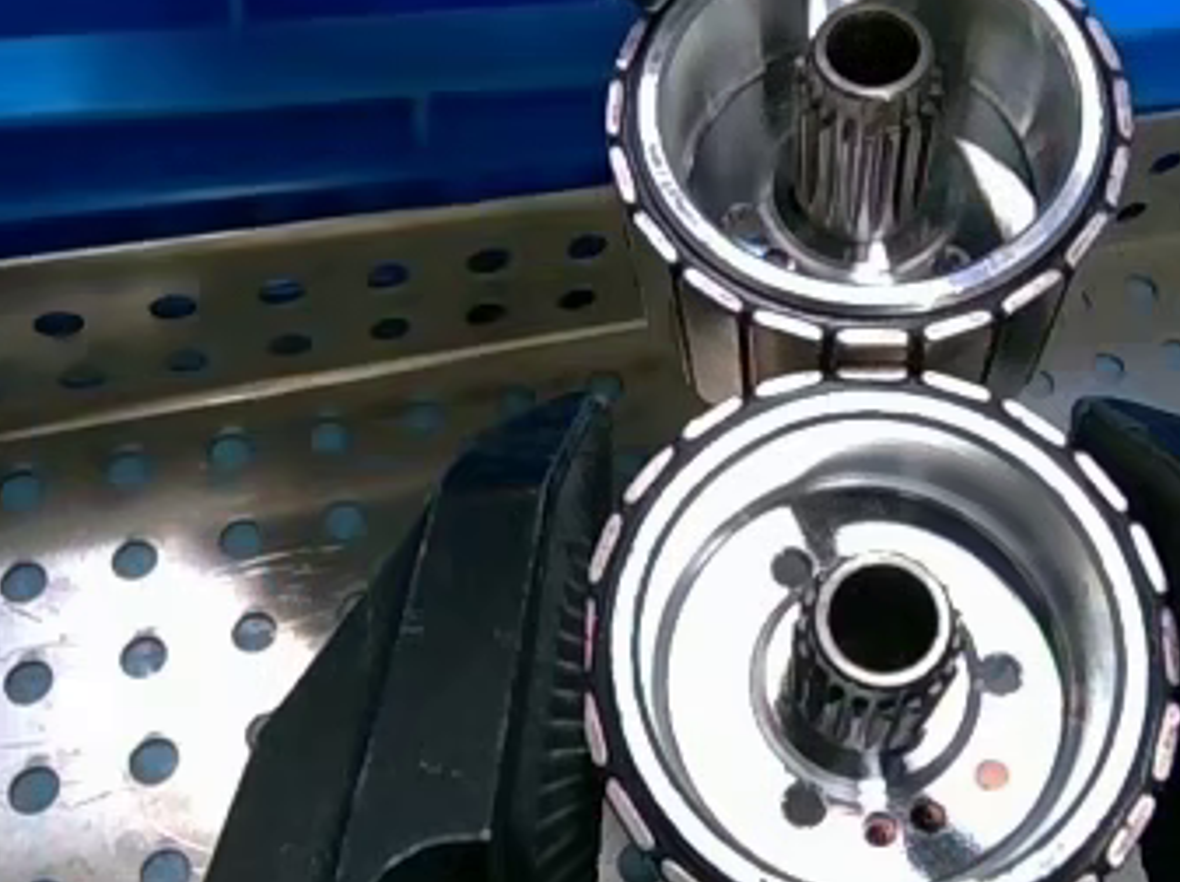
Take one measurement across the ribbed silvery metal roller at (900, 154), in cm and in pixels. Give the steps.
True size ≈ 3.5 cm
Edge pixels: (611, 162), (1126, 149)
Apparent size = sqrt((1126 - 611)^2 + (162 - 149)^2) = 515 px
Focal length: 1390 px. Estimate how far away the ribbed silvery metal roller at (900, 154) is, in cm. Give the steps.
Depth = focal length * true size / apparent size = 1390 * 3.5 / 515 = 9.4 cm
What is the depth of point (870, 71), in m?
0.10
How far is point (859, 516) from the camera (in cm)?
8.6
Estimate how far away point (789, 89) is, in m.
0.10
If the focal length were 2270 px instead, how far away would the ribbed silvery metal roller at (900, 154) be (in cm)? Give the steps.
Depth = focal length * true size / apparent size = 2270 * 3.5 / 515 = 15.4 cm
